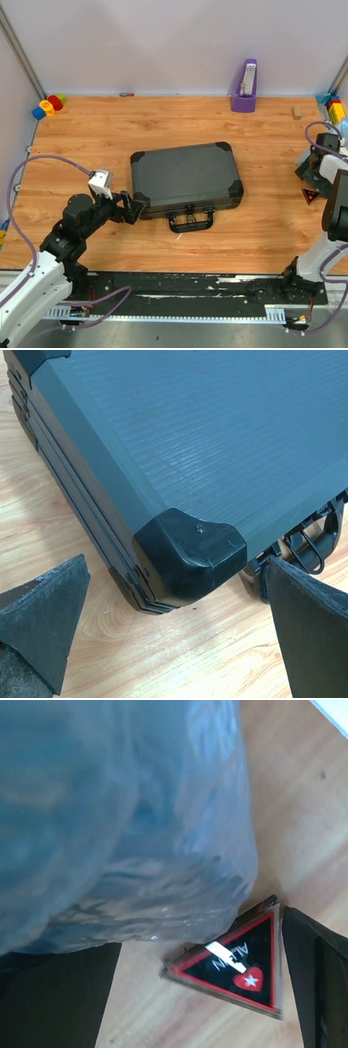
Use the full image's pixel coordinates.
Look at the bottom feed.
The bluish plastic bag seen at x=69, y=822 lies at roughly 5.9cm from the camera.
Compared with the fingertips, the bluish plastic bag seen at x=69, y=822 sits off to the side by 2.1cm to the left.
